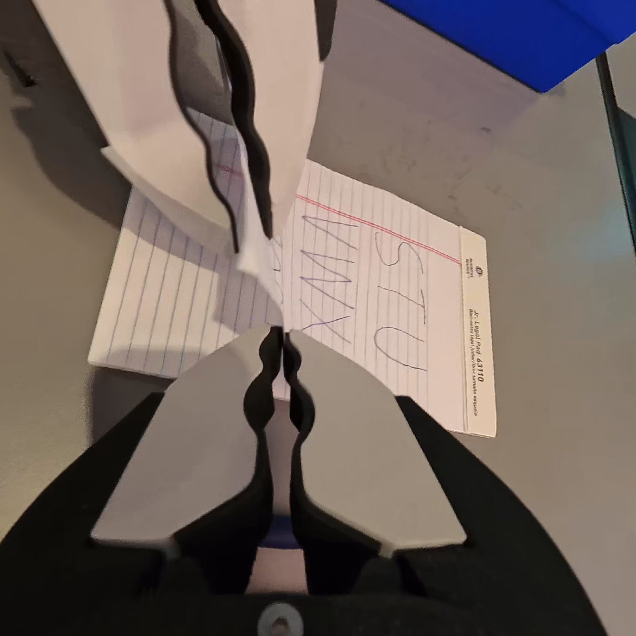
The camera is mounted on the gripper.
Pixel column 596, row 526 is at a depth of 9 inches.
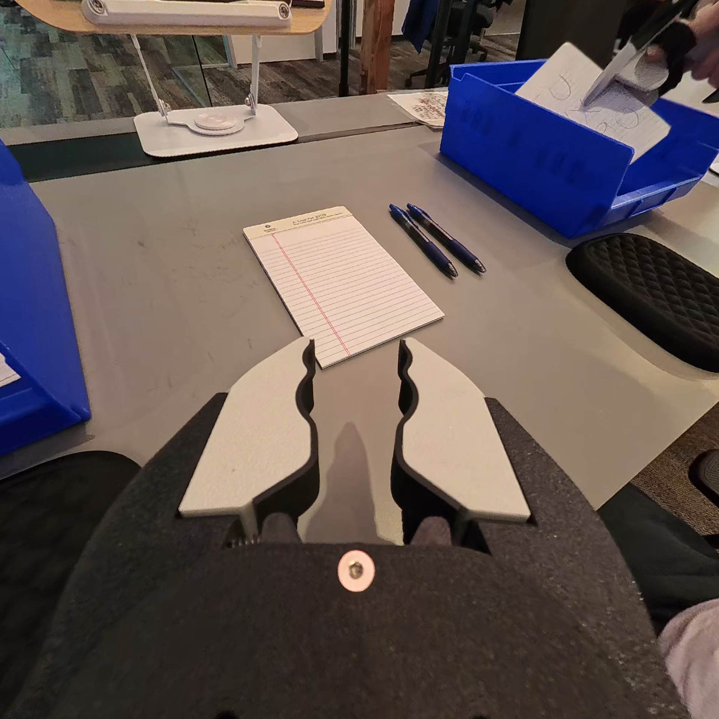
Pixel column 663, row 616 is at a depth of 11 inches.
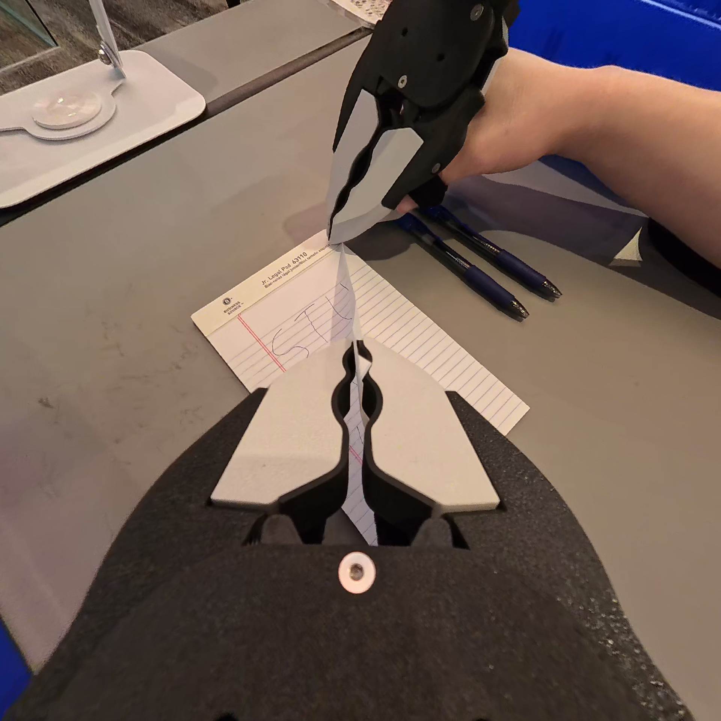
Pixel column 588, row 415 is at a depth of 8 inches.
